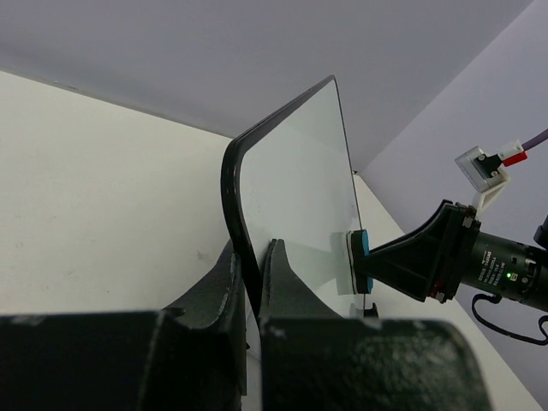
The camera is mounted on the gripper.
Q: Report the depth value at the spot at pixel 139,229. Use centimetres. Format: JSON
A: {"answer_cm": 34.7}
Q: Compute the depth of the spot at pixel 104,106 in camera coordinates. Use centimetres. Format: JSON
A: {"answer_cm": 45.9}
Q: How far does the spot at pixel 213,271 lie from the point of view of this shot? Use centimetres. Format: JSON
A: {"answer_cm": 10.5}
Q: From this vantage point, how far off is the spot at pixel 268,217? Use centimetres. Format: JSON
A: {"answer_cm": 14.2}
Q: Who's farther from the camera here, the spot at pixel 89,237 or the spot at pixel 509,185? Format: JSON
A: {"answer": "spot at pixel 509,185"}
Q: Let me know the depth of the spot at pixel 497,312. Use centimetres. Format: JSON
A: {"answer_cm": 72.8}
